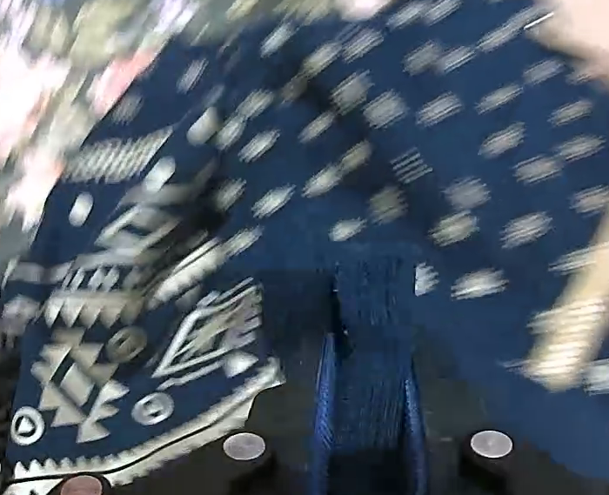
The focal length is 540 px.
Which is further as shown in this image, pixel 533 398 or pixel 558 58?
pixel 558 58

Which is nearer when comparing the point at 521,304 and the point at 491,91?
the point at 521,304

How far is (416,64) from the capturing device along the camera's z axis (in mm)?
201

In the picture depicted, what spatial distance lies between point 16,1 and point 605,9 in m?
0.303

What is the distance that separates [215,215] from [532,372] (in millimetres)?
131

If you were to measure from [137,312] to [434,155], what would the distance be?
124mm

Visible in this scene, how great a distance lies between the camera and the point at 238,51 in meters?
0.243

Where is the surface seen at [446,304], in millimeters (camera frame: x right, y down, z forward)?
(49, 20, 180)

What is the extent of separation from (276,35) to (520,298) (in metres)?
0.162

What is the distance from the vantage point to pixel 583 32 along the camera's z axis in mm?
199

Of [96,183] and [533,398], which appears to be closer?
[533,398]

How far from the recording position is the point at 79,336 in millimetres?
177

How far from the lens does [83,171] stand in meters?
0.210

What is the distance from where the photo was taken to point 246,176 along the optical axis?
21.7 centimetres

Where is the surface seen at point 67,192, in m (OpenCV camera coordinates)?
(-0.098, -0.021, 0.204)

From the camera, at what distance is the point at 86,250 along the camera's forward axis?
19.5 cm

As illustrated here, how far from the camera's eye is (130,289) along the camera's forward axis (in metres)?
0.190

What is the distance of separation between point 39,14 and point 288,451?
26.3 cm

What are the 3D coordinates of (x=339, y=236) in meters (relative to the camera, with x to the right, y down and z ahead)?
(0.013, -0.004, 0.201)

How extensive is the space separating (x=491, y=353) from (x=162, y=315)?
0.377 ft

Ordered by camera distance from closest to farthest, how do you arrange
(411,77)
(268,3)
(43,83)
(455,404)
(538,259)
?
(455,404), (538,259), (411,77), (43,83), (268,3)

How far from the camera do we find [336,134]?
0.212 metres

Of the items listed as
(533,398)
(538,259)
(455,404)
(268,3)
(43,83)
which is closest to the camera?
(455,404)
